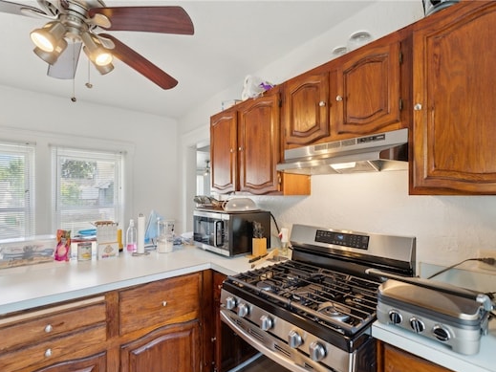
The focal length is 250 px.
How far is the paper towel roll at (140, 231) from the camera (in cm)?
196.8
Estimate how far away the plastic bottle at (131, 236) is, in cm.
211.9
